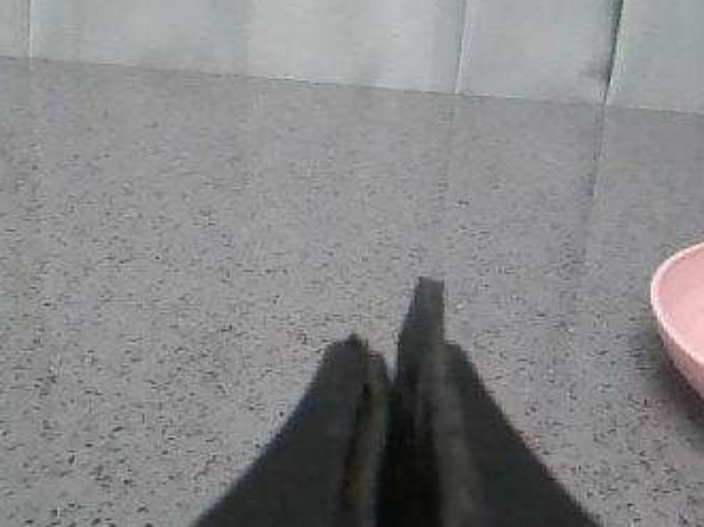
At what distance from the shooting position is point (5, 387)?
0.34 meters

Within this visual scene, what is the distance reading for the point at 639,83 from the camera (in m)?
0.77

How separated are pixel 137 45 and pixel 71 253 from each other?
36.4 cm

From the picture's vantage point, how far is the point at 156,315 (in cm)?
39.0

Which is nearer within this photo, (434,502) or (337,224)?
(434,502)

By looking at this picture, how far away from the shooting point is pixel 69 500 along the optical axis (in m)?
0.29

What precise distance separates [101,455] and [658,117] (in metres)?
0.56

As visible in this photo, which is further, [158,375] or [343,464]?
[158,375]

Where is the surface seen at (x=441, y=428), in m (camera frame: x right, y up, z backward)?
(0.008, -0.015, -0.099)

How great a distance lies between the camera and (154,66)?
0.77m

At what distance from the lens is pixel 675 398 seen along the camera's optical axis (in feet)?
1.17

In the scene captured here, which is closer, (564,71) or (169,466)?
(169,466)

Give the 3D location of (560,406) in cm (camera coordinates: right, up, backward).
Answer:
(6.9, -4.7, -34.6)

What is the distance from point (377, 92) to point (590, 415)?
1.504 feet

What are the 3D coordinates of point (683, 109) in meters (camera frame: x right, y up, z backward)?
(0.251, 0.116, -0.773)

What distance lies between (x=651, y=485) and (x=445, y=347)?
213 mm

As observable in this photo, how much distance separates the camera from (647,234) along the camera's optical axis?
0.51m

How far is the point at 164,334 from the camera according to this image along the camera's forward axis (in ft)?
1.24

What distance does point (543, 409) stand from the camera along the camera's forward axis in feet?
1.13

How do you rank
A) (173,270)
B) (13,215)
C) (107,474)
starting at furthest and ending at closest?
(13,215), (173,270), (107,474)

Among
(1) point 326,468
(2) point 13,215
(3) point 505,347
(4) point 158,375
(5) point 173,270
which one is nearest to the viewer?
(1) point 326,468

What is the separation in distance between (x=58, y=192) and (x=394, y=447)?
42.1cm

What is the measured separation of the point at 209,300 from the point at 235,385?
0.222ft
